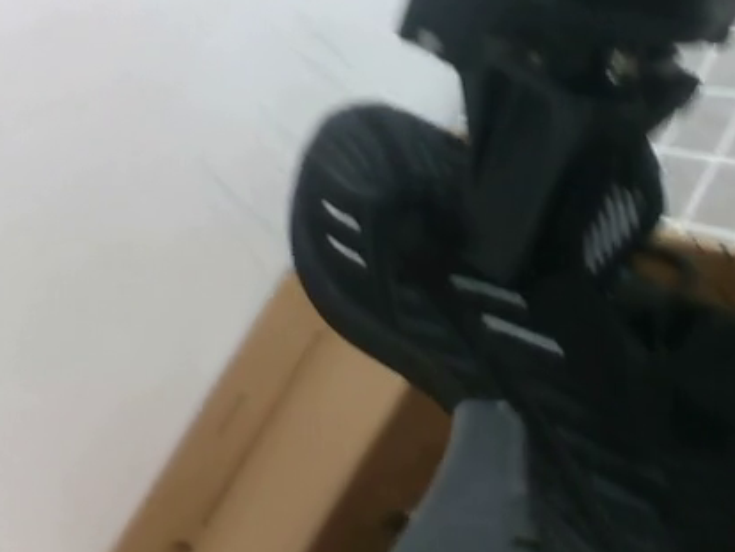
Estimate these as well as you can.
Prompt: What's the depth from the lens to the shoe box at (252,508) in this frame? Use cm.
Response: 61.6 cm.

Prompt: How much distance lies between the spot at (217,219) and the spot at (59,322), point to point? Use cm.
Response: 11.7 cm.

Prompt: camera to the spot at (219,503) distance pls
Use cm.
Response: 69.0 cm.

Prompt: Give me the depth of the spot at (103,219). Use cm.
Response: 62.8 cm.

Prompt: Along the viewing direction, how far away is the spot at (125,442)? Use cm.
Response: 66.9 cm.

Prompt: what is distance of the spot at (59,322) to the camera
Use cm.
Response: 62.2 cm.

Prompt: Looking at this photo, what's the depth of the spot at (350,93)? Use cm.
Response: 73.4 cm.

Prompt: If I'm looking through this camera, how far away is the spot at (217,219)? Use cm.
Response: 68.1 cm.

